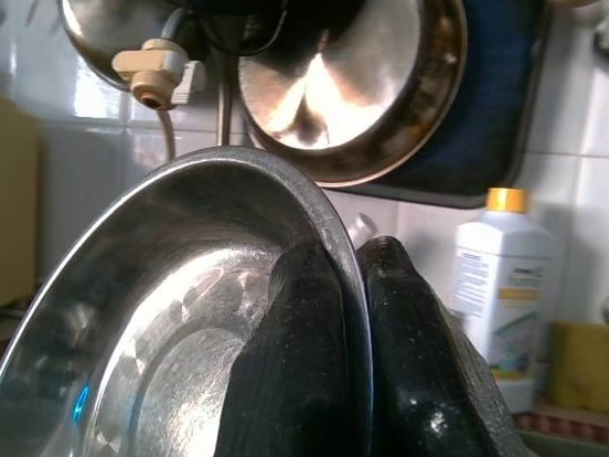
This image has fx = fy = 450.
The distance separating the surface at [360, 102] and the surface at [222, 137] is roughly 0.188 m.
The camera sees the surface at [95, 436] at a depth of 0.172 m.
From where the picture was taken, the surface at [194, 309] is about 0.172 m away.
Checking the surface at [398, 329] against the surface at [299, 83], the one with less depth is the surface at [398, 329].
Going straight from the surface at [194, 309] to the surface at [95, 436] covers 0.063 m.
